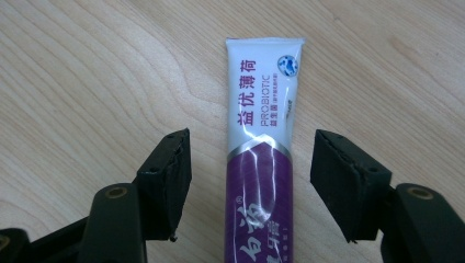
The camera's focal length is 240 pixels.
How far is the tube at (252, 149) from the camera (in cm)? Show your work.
Physical size: about 3.1 cm
Opposite edges: (229, 149), (290, 150)
Size in pixels = sqrt((290 - 229)^2 + (150 - 149)^2) = 61 px
Depth = focal length * physical size / size in pixels = 240 * 3.1 / 61 = 12.2 cm
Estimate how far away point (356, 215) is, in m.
0.070
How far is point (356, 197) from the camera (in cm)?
6.9
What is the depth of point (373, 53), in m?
0.147
